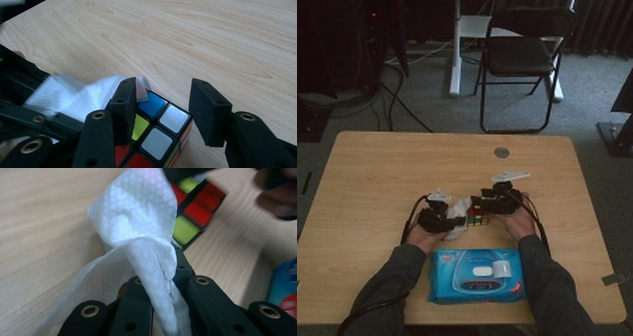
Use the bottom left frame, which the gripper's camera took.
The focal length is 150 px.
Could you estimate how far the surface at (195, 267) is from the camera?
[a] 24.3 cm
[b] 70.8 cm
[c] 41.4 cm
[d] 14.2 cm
[d]
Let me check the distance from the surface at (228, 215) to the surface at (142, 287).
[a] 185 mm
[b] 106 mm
[a]
